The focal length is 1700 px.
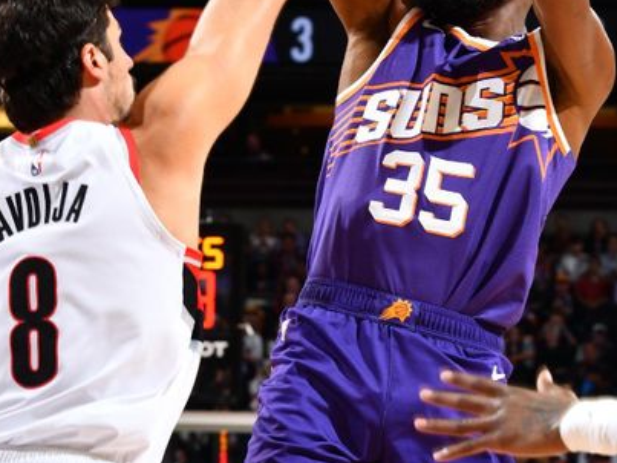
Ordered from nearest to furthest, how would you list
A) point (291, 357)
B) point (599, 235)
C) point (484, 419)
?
point (484, 419), point (291, 357), point (599, 235)

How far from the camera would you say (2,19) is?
148 inches

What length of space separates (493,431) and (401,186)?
1.49 m

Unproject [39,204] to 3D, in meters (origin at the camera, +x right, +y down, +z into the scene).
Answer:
(-0.59, -0.06, 3.72)

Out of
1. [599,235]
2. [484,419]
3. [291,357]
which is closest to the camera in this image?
[484,419]

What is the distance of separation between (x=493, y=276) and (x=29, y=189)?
162 centimetres

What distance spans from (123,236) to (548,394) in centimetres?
97

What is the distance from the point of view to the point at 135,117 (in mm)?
3790

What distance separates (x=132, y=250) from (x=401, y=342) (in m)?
1.25

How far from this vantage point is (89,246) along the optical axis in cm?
365

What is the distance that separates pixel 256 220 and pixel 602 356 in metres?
6.39

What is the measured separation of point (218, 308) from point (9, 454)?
7.28 meters

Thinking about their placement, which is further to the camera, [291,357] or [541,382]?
[291,357]

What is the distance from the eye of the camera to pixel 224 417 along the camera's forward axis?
10183mm

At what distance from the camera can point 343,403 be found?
464cm

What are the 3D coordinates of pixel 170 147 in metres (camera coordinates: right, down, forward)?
(-0.30, -0.18, 3.70)

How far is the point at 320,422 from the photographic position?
4607 mm

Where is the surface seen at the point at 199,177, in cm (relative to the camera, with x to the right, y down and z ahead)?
(-25, -12, 384)

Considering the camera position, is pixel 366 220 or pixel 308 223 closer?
pixel 366 220

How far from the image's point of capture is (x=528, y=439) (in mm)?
3437

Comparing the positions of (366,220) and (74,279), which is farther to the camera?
(366,220)

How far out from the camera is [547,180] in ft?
16.3

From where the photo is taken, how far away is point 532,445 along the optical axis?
3.43m
